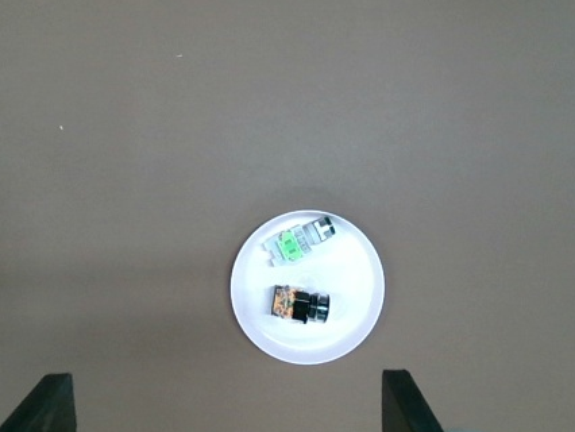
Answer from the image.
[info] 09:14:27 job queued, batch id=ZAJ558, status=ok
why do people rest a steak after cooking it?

so it keeps more of its juices

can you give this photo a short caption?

two small parts on a round plate

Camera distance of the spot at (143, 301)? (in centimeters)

roughly 63.2 centimetres

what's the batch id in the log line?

ZAJ558

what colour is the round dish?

white

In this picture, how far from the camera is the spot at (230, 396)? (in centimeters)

roughly 64.5 centimetres

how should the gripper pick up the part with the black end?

grip it gently across its sides

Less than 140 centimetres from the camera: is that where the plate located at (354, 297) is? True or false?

true

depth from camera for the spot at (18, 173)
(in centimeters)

roughly 61.3 centimetres

